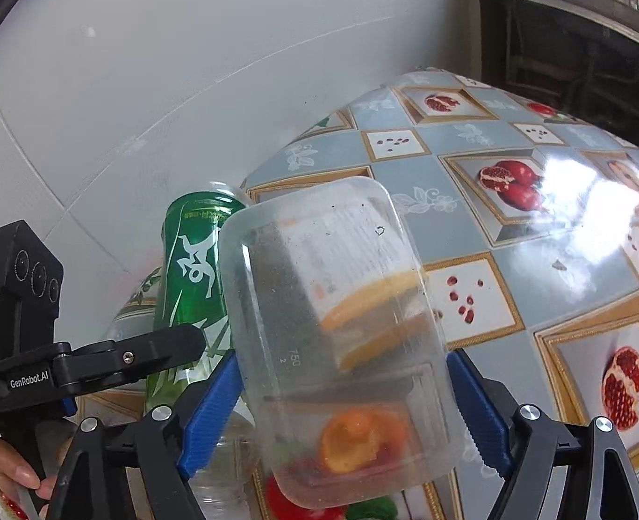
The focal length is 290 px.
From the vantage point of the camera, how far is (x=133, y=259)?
0.911 feet

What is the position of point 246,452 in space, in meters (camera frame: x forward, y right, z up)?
(0.150, -0.050, -0.122)

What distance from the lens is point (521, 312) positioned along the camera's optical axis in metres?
0.156

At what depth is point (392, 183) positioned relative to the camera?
0.262 meters

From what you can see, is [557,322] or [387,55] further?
[387,55]

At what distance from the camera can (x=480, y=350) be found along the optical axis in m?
0.151

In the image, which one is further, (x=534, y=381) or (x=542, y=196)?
(x=542, y=196)

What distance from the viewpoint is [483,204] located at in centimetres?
22.0

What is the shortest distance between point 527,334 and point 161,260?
0.364 metres

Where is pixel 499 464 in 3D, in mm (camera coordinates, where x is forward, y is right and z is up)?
(52, 48, -56)

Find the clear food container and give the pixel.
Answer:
(341, 327)

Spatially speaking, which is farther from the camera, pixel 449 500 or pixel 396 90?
pixel 396 90

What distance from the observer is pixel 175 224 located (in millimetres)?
179

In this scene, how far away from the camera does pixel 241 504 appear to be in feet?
0.419

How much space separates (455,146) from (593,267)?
0.197m

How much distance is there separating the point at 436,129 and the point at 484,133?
0.062 meters

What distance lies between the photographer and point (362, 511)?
0.113 meters

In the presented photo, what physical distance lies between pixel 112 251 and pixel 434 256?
1.036ft
